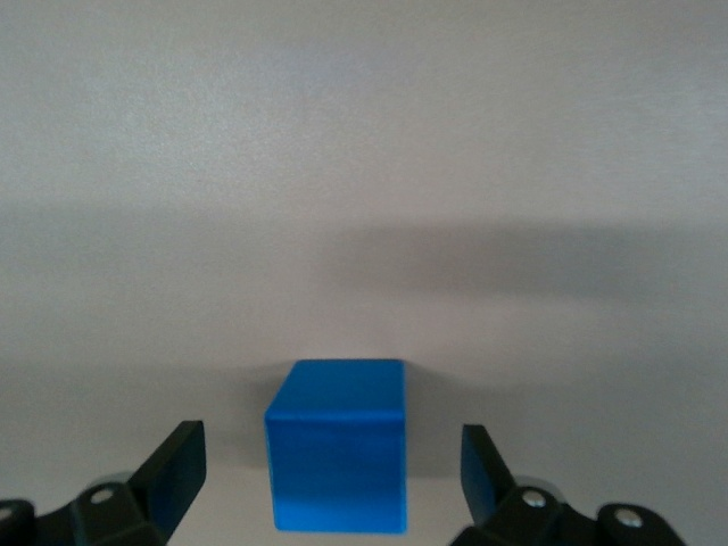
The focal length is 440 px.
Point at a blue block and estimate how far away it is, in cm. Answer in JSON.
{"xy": [334, 418], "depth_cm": 15.6}
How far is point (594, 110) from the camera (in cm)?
17.1
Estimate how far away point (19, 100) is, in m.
0.184
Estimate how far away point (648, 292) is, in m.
0.184
